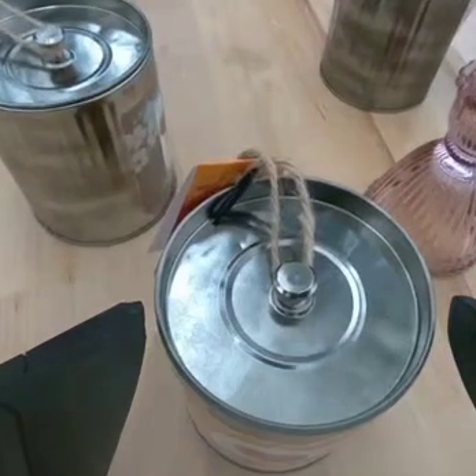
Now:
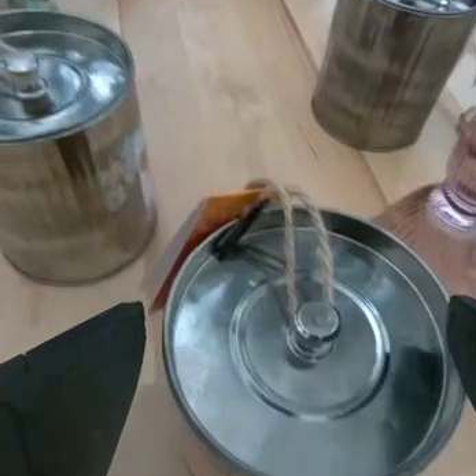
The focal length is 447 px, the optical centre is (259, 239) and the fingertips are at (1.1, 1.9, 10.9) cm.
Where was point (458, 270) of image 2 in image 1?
[461, 219]
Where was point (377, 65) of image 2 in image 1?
[383, 26]
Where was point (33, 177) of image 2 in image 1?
[63, 142]
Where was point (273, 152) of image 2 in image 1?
[282, 115]
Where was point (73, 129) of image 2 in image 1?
[99, 96]
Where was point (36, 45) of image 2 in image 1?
[60, 19]
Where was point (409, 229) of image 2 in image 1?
[412, 183]
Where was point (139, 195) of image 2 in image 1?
[160, 157]
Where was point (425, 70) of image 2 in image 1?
[430, 29]
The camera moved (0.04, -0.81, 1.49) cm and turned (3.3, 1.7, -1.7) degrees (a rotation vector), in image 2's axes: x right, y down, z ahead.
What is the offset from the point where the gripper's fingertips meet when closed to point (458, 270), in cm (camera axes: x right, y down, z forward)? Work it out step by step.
In image 1: (461, 219)
Lens distortion: small
Corrected for the turn = (461, 219) rotated by (-3.3, -1.7, 1.7) degrees = (445, 251)
Disparity in y = 251 - 270 = -19 px
Pixels from centre = 251 - 239 = 12 px
Depth = (focal length * move down - pixels from centre * move ahead) / disparity = (447 * (-0.81) - 12 * 1.49) / (-19) = (-362.07 - 17.88) / (-19) = -379.95 / (-19) = 20.0 cm
Right of the camera = (x - centre x) * depth / focal length = (458 - 259) * 20.0 / 447 = 8.9 cm
Down from the camera = (y - centre y) * depth / focal length = (270 - 239) * 20.0 / 447 = 1.4 cm
From the fingertips = (right, down, depth) - fingertips = (8.9, 1.4, 20.0) - (1.1, 1.9, 10.9) = (7.8, -0.5, 9.1) cm
Between the fingers? no
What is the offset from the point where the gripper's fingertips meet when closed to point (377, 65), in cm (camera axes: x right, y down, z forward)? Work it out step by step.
In image 1: (383, 26)
Lens distortion: small
Corrected for the turn = (383, 26) rotated by (-3.3, -1.7, 1.7) degrees = (372, 62)
Disparity in x = 372 - 377 = -5 px, too small to triangulate
Estimated depth ≈ 23.9 cm
Right of the camera = (x - centre x) * depth / focal length = (377 - 259) * 23.9 / 447 = 6.3 cm
Down from the camera = (y - centre y) * depth / focal length = (65 - 239) * 23.9 / 447 = -9.3 cm
From the fingertips = (right, down, depth) - fingertips = (6.3, -9.3, 23.9) - (1.1, 1.9, 10.9) = (5.2, -11.2, 13.0) cm
Between the fingers? no
